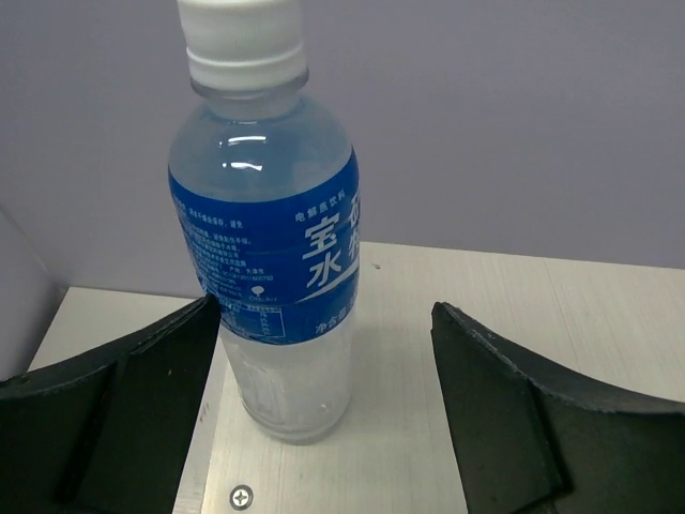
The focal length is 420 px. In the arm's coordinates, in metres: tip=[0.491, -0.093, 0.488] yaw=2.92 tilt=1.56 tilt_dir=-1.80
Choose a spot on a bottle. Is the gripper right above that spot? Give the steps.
Bottle: at (264, 176)
Where the gripper would land: (315, 351)
Gap right in the picture: about -0.023 m
Gap up in the picture: about 0.013 m
Picture right, in the arm's axes = (cos(yaw), sin(yaw)) = (cos(2.92), sin(2.92)) = (-0.976, 0.220)
Picture up, in the arm's axes = (-sin(yaw), cos(yaw)) = (-0.220, -0.976)
Move = gap right * picture right + gap up * picture up = -0.023 * (-0.976, 0.220) + 0.013 * (-0.220, -0.976) = (0.020, -0.018) m
Goal = tip + move = (0.491, -0.093) + (0.020, -0.018) = (0.511, -0.111) m
Length of the move = sqrt(0.020^2 + (-0.018)^2) = 0.027 m
Lined up (within 0.02 m)? 0.027 >= 0.02, so no
